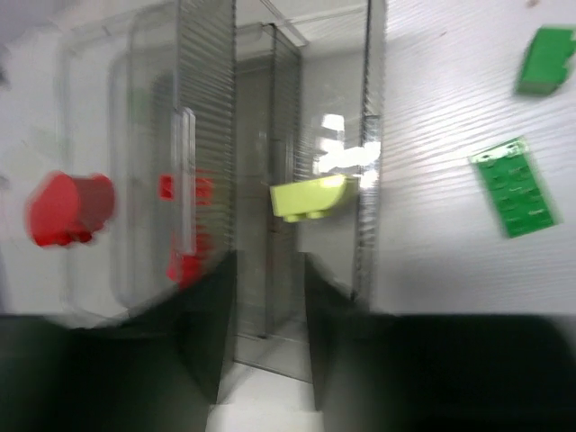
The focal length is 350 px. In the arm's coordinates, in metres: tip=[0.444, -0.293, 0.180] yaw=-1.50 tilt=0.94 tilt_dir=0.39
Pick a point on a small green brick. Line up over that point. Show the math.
Small green brick: pixel (502, 166)
Where the gripper would land: (352, 237)
Gap right in the picture ≈ 0.108 m
Gap up in the picture ≈ 0.053 m
Picture right, in the arm's axes = (cos(yaw), sin(yaw)) = (cos(-1.50), sin(-1.50)) = (0.071, -0.997)
Picture up, in the arm's axes = (-sin(yaw), cos(yaw)) = (0.997, 0.071)
Move = gap right * picture right + gap up * picture up = 0.108 * (0.071, -0.997) + 0.053 * (0.997, 0.071) = (0.061, -0.104) m
Target = tip + move = (0.444, -0.293) + (0.061, -0.104) = (0.505, -0.397) m
Length of the move = sqrt(0.061^2 + (-0.104)^2) = 0.121 m
Lined up before the move (within 0.02 m)? 0.121 >= 0.02, so no
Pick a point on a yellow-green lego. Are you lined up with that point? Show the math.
Yellow-green lego: pixel (310, 198)
Where the gripper would land: (352, 237)
Gap right in the picture ≈ -0.006 m
Gap up in the picture ≈ 0.029 m
Picture right, in the arm's axes = (cos(yaw), sin(yaw)) = (cos(-1.50), sin(-1.50)) = (0.071, -0.997)
Picture up, in the arm's axes = (-sin(yaw), cos(yaw)) = (0.997, 0.071)
Move = gap right * picture right + gap up * picture up = -0.006 * (0.071, -0.997) + 0.029 * (0.997, 0.071) = (0.028, 0.008) m
Target = tip + move = (0.444, -0.293) + (0.028, 0.008) = (0.472, -0.285) m
Length of the move = sqrt(0.028^2 + 0.008^2) = 0.029 m
Lined up (within 0.02 m)? 0.029 >= 0.02, so no
